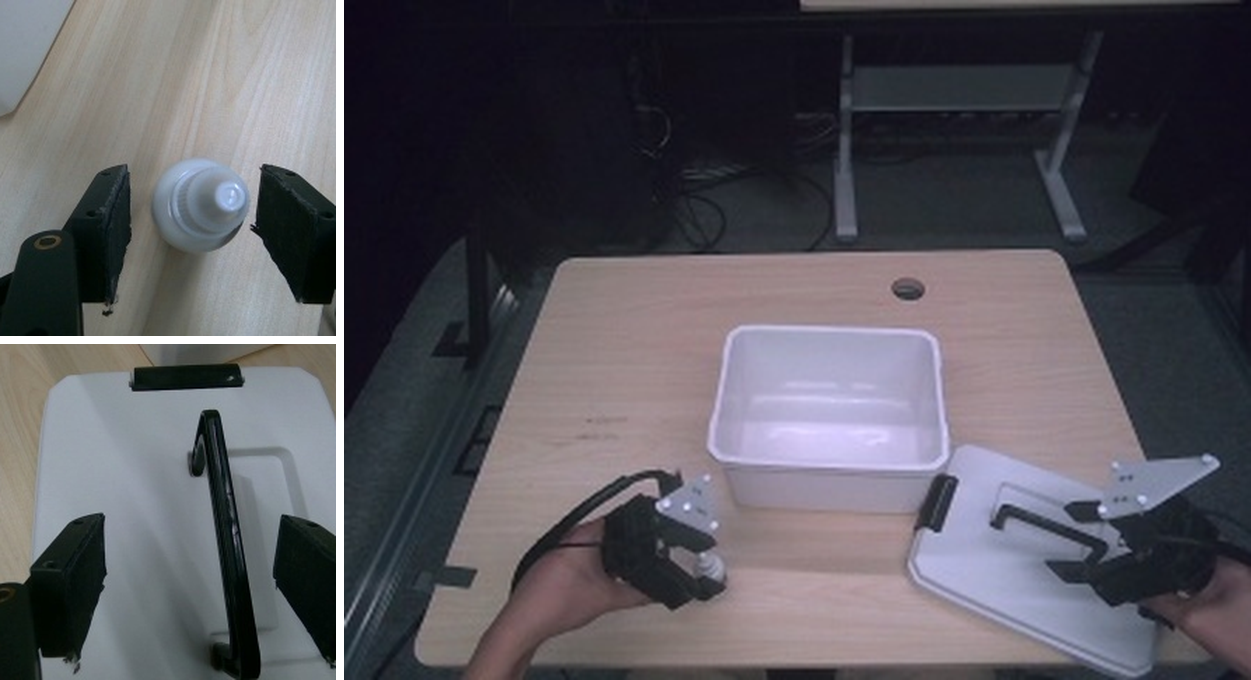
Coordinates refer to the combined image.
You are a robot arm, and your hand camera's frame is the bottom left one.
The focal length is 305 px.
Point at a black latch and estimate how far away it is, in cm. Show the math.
Position in the image: (187, 377)
Edges: (132, 379), (241, 375)
Size in pixels = sqrt((241 - 132)^2 + (379 - 375)^2) = 109 px
Physical size ≈ 6.8 cm
Distance = focal length * physical size / size in pixels = 305 * 6.8 / 109 = 19.0 cm
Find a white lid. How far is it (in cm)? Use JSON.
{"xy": [145, 449], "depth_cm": 17.1}
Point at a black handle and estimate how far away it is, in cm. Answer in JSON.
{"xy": [224, 539], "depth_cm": 11.0}
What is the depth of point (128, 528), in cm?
15.6
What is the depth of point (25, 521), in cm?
18.4
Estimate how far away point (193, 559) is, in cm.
15.2
